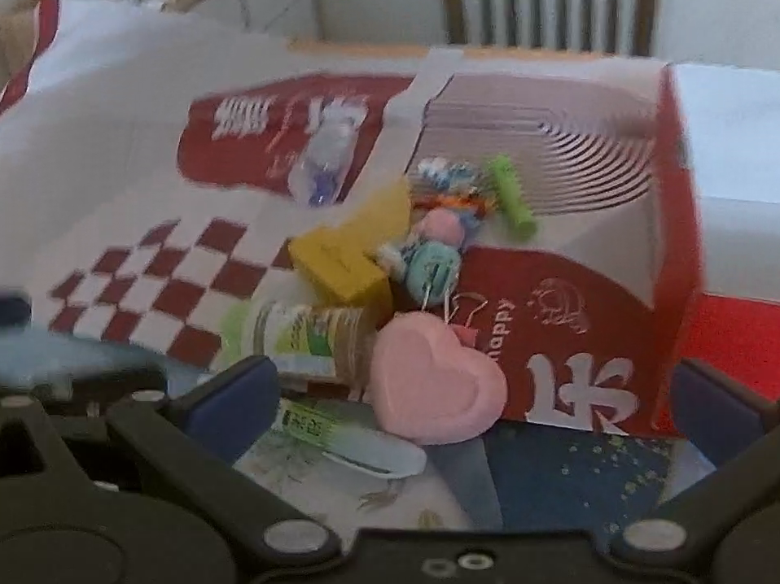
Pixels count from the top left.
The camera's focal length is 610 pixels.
Question: Would a 6 inches slot accommodate the pink heart widthwise? Write 1 for yes and 0 for no.
Answer: 1

Question: Which is the more faraway one, the pink heart or the green tube?
Answer: The green tube is deeper.

Question: distance from the pink heart @ [438, 390] to the green tube @ [501, 170]? Round it.
Answer: It comes to 8 inches.

